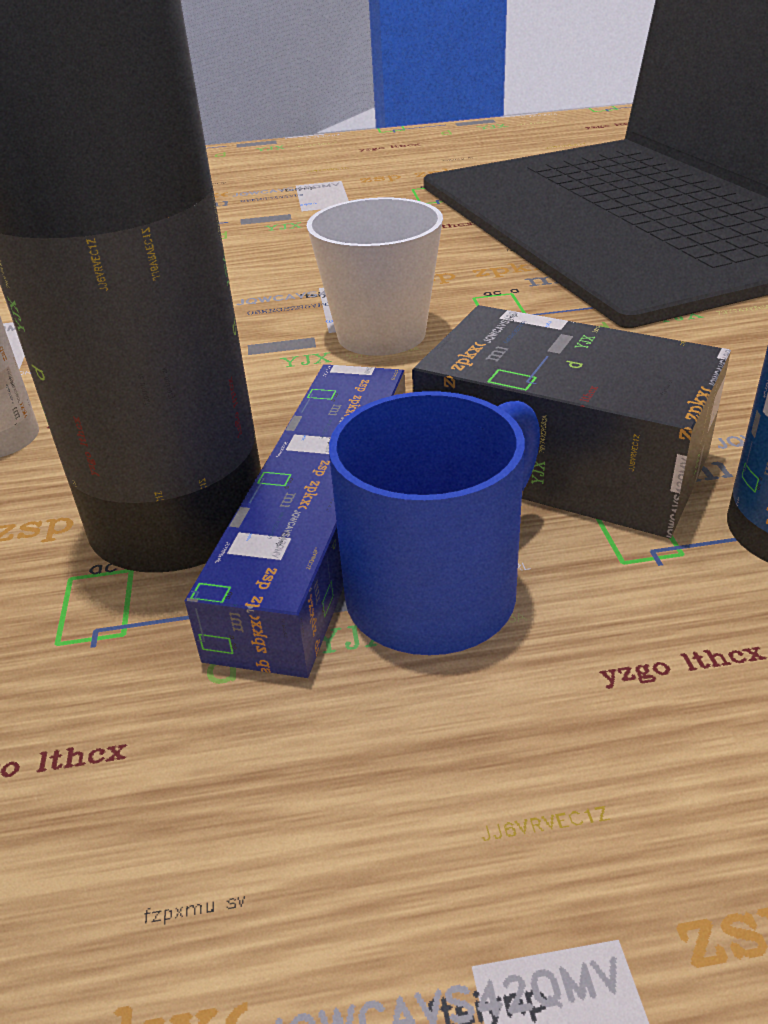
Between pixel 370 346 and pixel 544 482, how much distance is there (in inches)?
7.15

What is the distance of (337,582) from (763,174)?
554 millimetres

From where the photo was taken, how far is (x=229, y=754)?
1.026 ft

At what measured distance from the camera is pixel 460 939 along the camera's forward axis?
0.256 meters

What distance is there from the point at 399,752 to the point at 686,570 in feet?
0.508

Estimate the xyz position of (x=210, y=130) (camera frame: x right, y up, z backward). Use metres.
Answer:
(-0.778, 1.711, -3.882)

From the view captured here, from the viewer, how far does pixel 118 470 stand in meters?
0.359

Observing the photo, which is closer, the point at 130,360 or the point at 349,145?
the point at 130,360

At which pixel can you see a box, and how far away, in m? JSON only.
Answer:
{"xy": [284, 541], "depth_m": 0.350}

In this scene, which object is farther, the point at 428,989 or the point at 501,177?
the point at 501,177

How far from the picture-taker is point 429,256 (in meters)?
0.514

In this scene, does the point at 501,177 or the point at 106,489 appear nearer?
the point at 106,489

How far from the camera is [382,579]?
327 mm

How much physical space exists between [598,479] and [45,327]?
0.789 feet

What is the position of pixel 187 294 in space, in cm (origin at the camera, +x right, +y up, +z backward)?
(-7.5, 8.2, -32.8)

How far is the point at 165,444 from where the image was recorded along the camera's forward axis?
35.4 cm

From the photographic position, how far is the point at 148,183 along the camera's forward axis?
0.979 feet

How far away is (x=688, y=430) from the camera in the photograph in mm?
357
